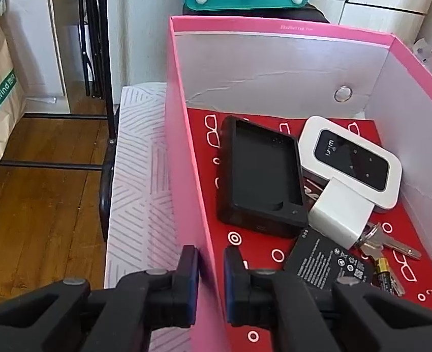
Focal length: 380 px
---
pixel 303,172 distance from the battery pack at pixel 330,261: 7.8 centimeters
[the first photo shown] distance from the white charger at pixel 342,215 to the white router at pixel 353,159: 6.4 centimeters
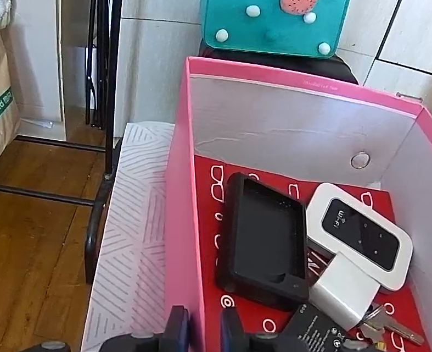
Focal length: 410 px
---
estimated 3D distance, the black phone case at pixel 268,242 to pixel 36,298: 81.4 centimeters
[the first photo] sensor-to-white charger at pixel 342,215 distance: 26.6 centimeters
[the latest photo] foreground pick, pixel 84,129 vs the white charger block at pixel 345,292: the white charger block at pixel 345,292
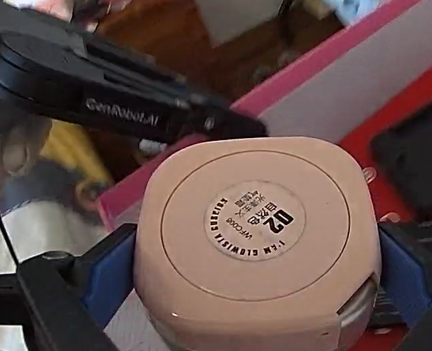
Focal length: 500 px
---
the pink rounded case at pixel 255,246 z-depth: 11.2 centimeters
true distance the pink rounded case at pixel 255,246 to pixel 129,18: 104.2 centimeters
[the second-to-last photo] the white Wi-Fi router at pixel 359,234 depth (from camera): 30.8 centimeters
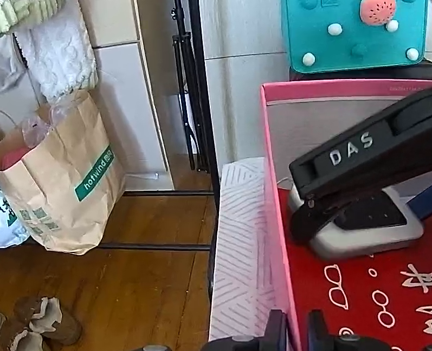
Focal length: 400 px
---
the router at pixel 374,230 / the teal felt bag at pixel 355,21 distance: 61.2 centimeters
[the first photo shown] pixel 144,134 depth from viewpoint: 33.4 centimeters
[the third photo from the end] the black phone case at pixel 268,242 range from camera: 27.8 centimeters
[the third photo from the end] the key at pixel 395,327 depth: 26.9 centimeters
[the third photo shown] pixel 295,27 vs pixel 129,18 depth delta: 56.1 centimeters
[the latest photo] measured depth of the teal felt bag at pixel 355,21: 73.1 centimeters
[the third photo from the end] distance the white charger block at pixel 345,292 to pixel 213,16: 66.1 centimeters
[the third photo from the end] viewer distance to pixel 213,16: 78.5 centimeters
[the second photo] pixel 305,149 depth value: 34.0 centimeters
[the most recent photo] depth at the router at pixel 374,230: 25.0 centimeters
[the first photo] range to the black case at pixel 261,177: 27.6 centimeters
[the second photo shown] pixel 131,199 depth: 32.1 centimeters
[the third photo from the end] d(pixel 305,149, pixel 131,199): 14.8 centimeters
